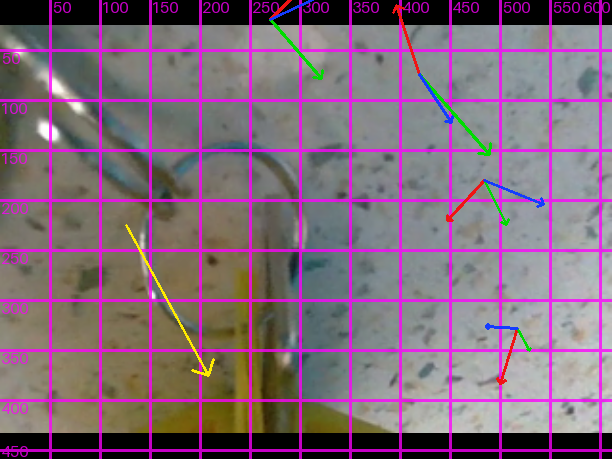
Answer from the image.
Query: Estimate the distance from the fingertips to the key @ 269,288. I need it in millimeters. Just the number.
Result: 27
